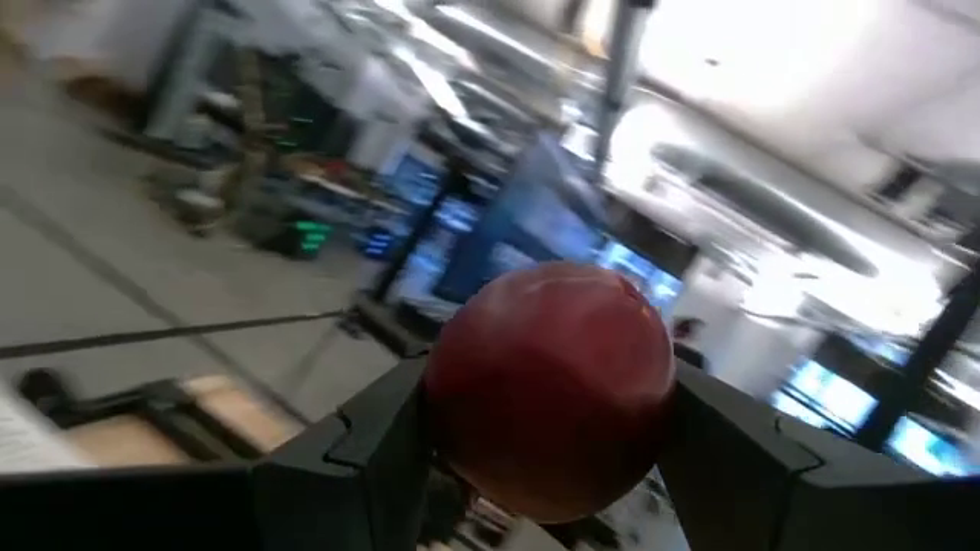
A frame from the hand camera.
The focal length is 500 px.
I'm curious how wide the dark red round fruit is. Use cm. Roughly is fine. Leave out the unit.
4

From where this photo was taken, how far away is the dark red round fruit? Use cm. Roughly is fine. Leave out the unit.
8

